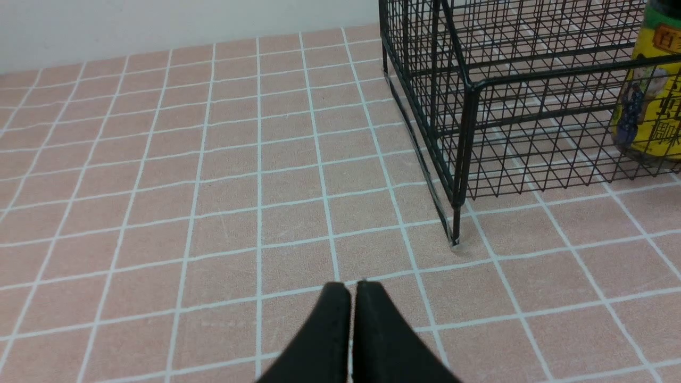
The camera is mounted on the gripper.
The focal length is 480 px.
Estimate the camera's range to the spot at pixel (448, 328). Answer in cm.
About 27.5 centimetres.
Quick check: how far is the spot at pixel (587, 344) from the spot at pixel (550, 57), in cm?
About 31.8 centimetres.
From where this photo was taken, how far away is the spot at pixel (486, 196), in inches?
About 13.7 inches.
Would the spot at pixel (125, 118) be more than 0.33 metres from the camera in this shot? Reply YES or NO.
YES.
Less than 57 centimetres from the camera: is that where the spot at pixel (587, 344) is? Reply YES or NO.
YES.
